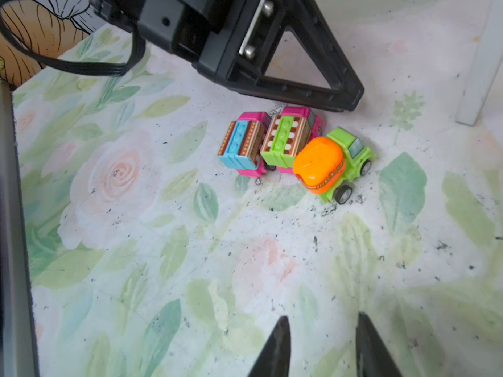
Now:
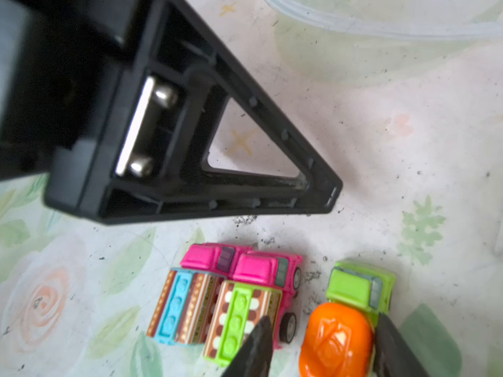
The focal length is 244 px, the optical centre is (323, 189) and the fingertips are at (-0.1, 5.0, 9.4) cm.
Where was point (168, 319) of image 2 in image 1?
[233, 145]
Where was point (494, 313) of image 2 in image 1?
[451, 153]
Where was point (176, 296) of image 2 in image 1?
[237, 133]
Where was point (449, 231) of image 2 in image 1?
[426, 110]
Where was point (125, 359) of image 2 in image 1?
[189, 199]
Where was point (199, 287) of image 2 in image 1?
[253, 128]
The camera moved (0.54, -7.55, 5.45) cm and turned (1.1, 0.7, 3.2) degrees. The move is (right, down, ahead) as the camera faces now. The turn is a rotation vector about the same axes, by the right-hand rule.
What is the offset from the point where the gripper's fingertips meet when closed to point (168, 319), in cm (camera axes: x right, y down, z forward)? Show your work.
Same point in image 1: (233, 145)
Lens distortion: small
With the camera's turn undone = (233, 145) rotated by (-1.1, -0.7, -3.2) degrees = (228, 155)
Shift in y = 155 - 319 = -164 px
Pixels from centre = 155 - 189 = -34 px
Depth = (focal length * move down - pixels from centre * move ahead) / shift = (244 * (-7.55) - (-34) * 5.45) / (-164) = (-1842.2 - (-185.3)) / (-164) = -1656.9 / (-164) = 10.1 cm
Right of the camera ≈ -6.4 cm
Down from the camera ≈ 5.0 cm
Offset = (right, down, depth) - fingertips = (-6.4, 5.0, 10.1) - (-0.1, 5.0, 9.4) = (-6.3, 0.0, 0.7) cm
Would the fingertips close on that exact spot? no
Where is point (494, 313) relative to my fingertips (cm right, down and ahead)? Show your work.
Same point in image 1: (451, 153)
Lens distortion: small
With the camera's turn undone = (451, 153) rotated by (-1.1, -0.7, -3.2) degrees = (445, 151)
Shift in y = 151 - 313 = -162 px
Pixels from centre = 151 - 189 = -38 px
Depth = (focal length * move down - pixels from centre * move ahead) / shift = (244 * (-7.55) - (-38) * 5.45) / (-162) = (-1842.2 - (-207.1)) / (-162) = -1635.1 / (-162) = 10.1 cm
Right of the camera ≈ 7.1 cm
Down from the camera ≈ 4.8 cm
Offset = (right, down, depth) - fingertips = (7.1, 4.8, 10.1) - (-0.1, 5.0, 9.4) = (7.2, -0.2, 0.7) cm
Would the fingertips close on that exact spot? no
